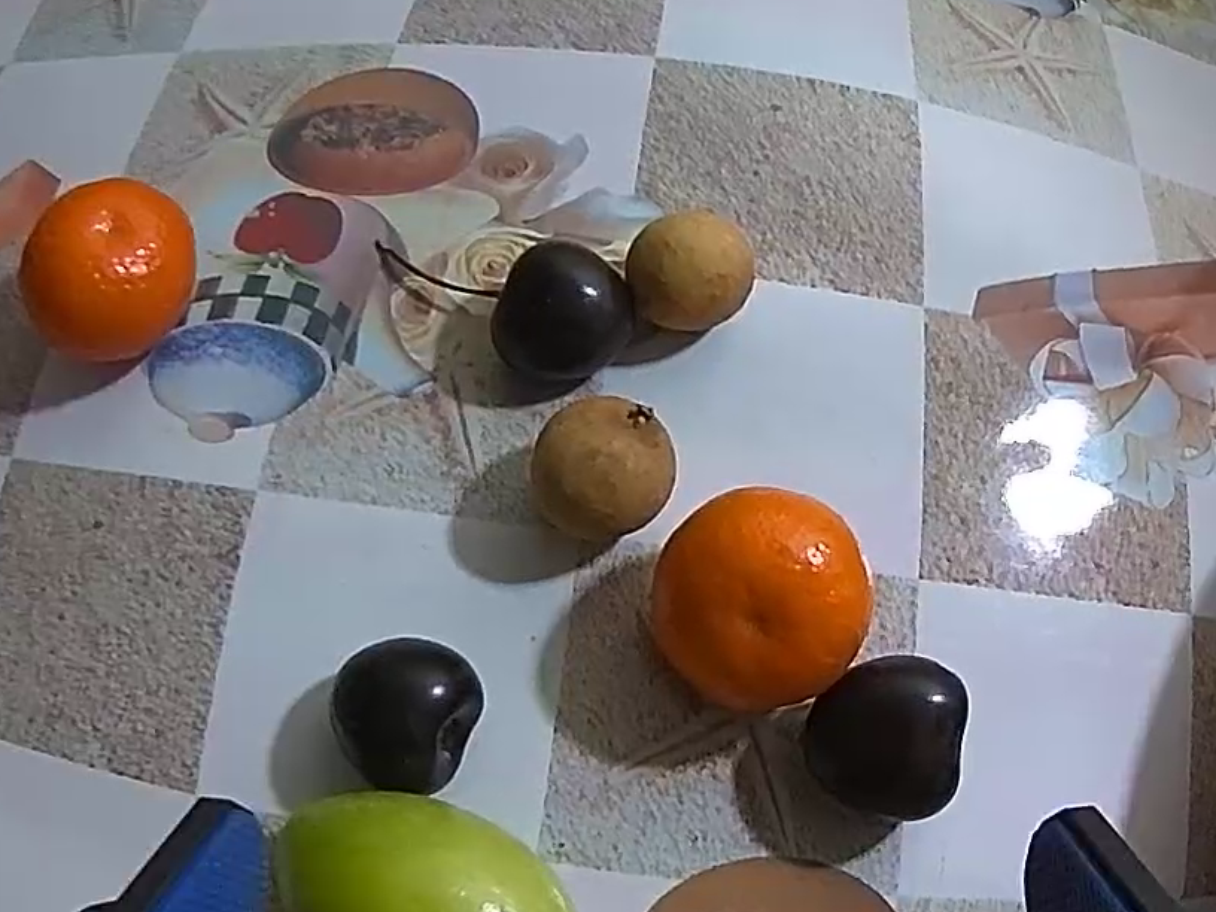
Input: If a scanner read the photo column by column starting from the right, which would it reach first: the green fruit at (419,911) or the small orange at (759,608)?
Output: the small orange
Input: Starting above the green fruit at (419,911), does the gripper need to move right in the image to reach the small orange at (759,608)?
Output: yes
